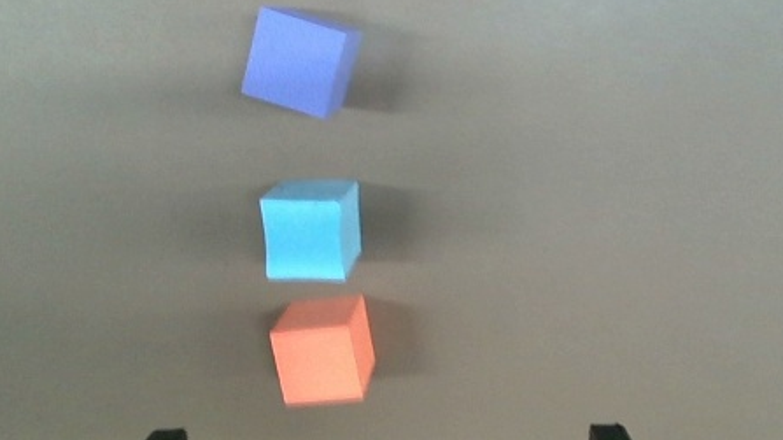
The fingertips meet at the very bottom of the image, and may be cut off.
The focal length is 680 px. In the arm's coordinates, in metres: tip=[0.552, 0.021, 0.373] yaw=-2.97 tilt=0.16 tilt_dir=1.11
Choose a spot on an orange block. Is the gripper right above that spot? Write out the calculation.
Orange block: pixel (323, 351)
Where the gripper would land: (463, 146)
Offset right in the image ≈ -0.105 m
Offset up in the image ≈ -0.147 m
Image right, in the arm's axes = (cos(yaw), sin(yaw)) = (cos(-2.97), sin(-2.97)) = (-0.985, -0.171)
Image up, in the arm's axes = (-sin(yaw), cos(yaw)) = (0.171, -0.985)
Move = offset right × image right + offset up × image up = -0.105 × (-0.985, -0.171) + (-0.147) × (0.171, -0.985) = (0.078, 0.163) m
Target = tip + move = (0.552, 0.021) + (0.078, 0.163) = (0.630, 0.184) m
Length of the move = √(0.078² + 0.163²) = 0.181 m
Lined up (within 0.02 m)? 0.181 ≥ 0.02, so no
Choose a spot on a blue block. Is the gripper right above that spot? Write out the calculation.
Blue block: pixel (310, 230)
Where the gripper would land: (463, 146)
Offset right in the image ≈ -0.109 m
Offset up in the image ≈ -0.051 m
Image right, in the arm's axes = (cos(yaw), sin(yaw)) = (cos(-2.97), sin(-2.97)) = (-0.985, -0.171)
Image up, in the arm's axes = (-sin(yaw), cos(yaw)) = (0.171, -0.985)
Move = offset right × image right + offset up × image up = -0.109 × (-0.985, -0.171) + (-0.051) × (0.171, -0.985) = (0.099, 0.069) m
Target = tip + move = (0.552, 0.021) + (0.099, 0.069) = (0.651, 0.090) m
Length of the move = √(0.099² + 0.069²) = 0.121 m
Lined up (within 0.02 m)? 0.121 ≥ 0.02, so no
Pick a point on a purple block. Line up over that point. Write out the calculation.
Purple block: pixel (300, 62)
Where the gripper would land: (463, 146)
Offset right in the image ≈ -0.112 m
Offset up in the image ≈ 0.070 m
Image right, in the arm's axes = (cos(yaw), sin(yaw)) = (cos(-2.97), sin(-2.97)) = (-0.985, -0.171)
Image up, in the arm's axes = (-sin(yaw), cos(yaw)) = (0.171, -0.985)
Move = offset right × image right + offset up × image up = -0.112 × (-0.985, -0.171) + 0.070 × (0.171, -0.985) = (0.122, -0.050) m
Target = tip + move = (0.552, 0.021) + (0.122, -0.050) = (0.674, -0.029) m
Length of the move = √(0.122² + (-0.050)²) = 0.132 m
Already lined up (within 0.02 m)? 0.132 ≥ 0.02, so no
